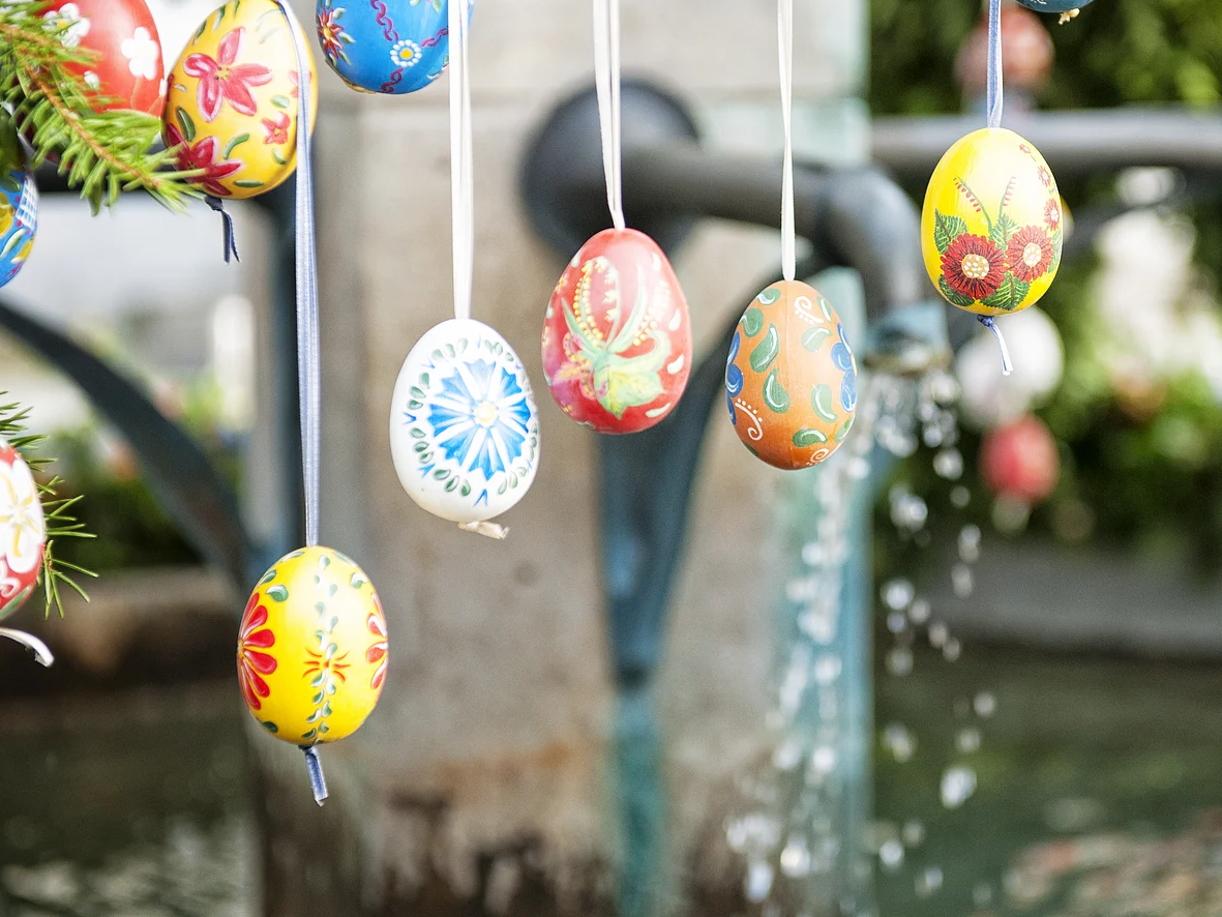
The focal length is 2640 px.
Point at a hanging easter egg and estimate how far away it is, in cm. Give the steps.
Position in the image: (313, 648)
Edges: (317, 544), (317, 797)
Span in the image = 797 - 544 = 253 px
Real span ≈ 7.2 cm
Depth = focal length × real span / span in the image = 2640 × 7.2 / 253 = 75.1 cm
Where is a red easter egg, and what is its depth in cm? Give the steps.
Position in the image: (618, 334)
Edges: (615, 433), (621, 230)
Span in the image = √((621 - 615)² + (433 - 230)²) = 203 px
Real span ≈ 6.1 cm
Depth = focal length × real span / span in the image = 2640 × 6.1 / 203 = 79.3 cm
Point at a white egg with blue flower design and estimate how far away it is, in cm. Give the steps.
Position in the image: (464, 424)
Edges: (457, 320), (470, 522)
Span in the image = √((470 - 457)² + (522 - 320)²) = 202 px
Real span ≈ 6.0 cm
Depth = focal length × real span / span in the image = 2640 × 6.0 / 202 = 78.4 cm
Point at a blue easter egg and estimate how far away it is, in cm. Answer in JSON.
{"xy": [389, 0], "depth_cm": 78.3}
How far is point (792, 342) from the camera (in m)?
0.792
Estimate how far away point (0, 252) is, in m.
0.763
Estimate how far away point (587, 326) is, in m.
0.793
